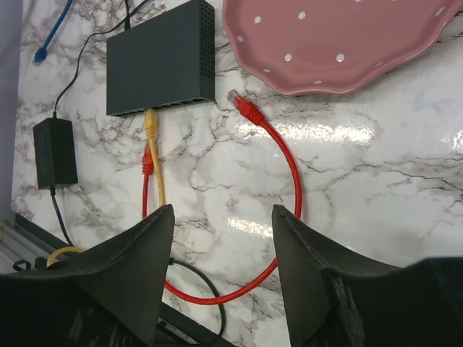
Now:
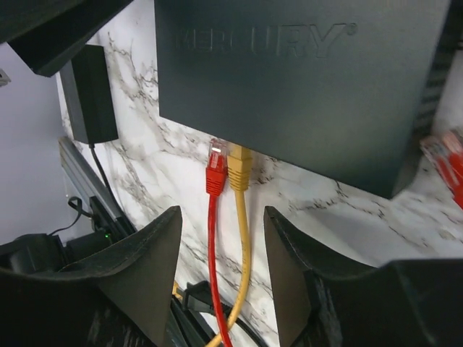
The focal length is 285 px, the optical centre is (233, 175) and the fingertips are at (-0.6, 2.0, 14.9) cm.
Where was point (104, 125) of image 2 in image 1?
[68, 170]
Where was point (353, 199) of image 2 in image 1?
[221, 137]
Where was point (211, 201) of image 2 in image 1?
[145, 179]
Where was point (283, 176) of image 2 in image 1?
[190, 144]
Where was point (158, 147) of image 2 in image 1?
[114, 170]
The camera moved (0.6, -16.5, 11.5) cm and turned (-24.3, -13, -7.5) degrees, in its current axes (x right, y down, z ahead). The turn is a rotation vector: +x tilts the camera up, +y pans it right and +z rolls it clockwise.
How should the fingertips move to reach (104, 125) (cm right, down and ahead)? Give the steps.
In image 1: (68, 170)
Lens distortion: small
With the camera's turn undone = (68, 170) rotated by (24.3, 13, 7.5) degrees = (143, 29)
Disparity in y = 29 − 125 = -96 px
Pixels from centre = 29 − 175 = -146 px
Depth = (focal length × move down − pixels from centre × move ahead) ÷ disparity = (285 × (-16.5) − (-146) × 11.5) ÷ (-96) = (-4702.5 − (-1679)) ÷ (-96) = -3023.5 ÷ (-96) = 31.5 cm
Right of the camera = (x − centre x) × depth ÷ focal length = (104 − 233) × 31.5 ÷ 285 = -14.3 cm
Down from the camera = (y − centre y) × depth ÷ focal length = (125 − 175) × 31.5 ÷ 285 = -5.5 cm
Offset = (right, down, depth) − fingertips = (-14.3, -5.5, 31.5) − (-0.6, 2.0, 14.9) = (-13.7, -7.5, 16.6) cm
Between the fingers? no
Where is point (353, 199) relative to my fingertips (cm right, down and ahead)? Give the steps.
In image 1: (221, 137)
Lens distortion: small
With the camera's turn undone = (221, 137) rotated by (24.3, 13, 7.5) degrees = (306, -2)
Disparity in y = -2 − 199 = -201 px
Pixels from centre = -2 − 175 = -177 px
Depth = (focal length × move down − pixels from centre × move ahead) ÷ disparity = (285 × (-16.5) − (-177) × 11.5) ÷ (-201) = (-4702.5 − (-2035.5)) ÷ (-201) = -2667 ÷ (-201) = 13.3 cm
Right of the camera = (x − centre x) × depth ÷ focal length = (353 − 233) × 13.3 ÷ 285 = 5.6 cm
Down from the camera = (y − centre y) × depth ÷ focal length = (199 − 175) × 13.3 ÷ 285 = 1.1 cm
Offset = (right, down, depth) − fingertips = (5.6, 1.1, 13.3) − (-0.6, 2.0, 14.9) = (6.2, -0.9, -1.6) cm
Between the fingers? no
